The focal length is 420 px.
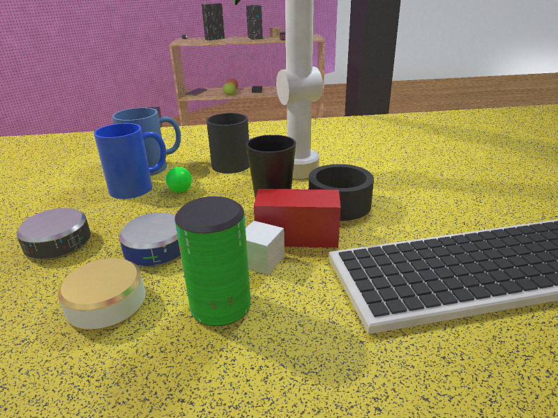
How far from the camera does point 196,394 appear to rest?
1.187 ft

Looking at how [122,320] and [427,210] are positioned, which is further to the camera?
[427,210]

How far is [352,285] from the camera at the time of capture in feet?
1.512

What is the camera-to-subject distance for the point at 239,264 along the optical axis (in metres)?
0.405

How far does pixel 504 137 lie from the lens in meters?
0.890

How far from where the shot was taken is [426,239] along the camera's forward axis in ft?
1.762

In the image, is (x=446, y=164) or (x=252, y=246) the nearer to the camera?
(x=252, y=246)

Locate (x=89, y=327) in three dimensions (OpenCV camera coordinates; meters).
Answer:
(-0.193, 0.121, 0.424)

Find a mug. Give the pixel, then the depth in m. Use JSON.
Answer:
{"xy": [127, 159], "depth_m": 0.656}

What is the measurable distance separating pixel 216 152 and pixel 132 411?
484 mm

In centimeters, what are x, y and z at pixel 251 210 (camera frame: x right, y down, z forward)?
(-4.2, 0.3, 64.1)

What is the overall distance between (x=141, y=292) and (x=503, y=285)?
15.49 inches

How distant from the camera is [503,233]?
0.539 m

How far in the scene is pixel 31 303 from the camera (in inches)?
18.47

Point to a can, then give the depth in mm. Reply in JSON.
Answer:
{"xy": [151, 240], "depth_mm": 513}

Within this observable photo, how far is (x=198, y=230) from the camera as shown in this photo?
0.371 meters

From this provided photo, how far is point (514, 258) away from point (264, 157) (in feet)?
1.088

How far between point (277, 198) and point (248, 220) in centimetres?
8.9

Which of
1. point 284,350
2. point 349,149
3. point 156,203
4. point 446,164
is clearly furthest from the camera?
point 349,149

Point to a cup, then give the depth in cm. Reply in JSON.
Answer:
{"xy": [271, 163], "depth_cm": 56.3}
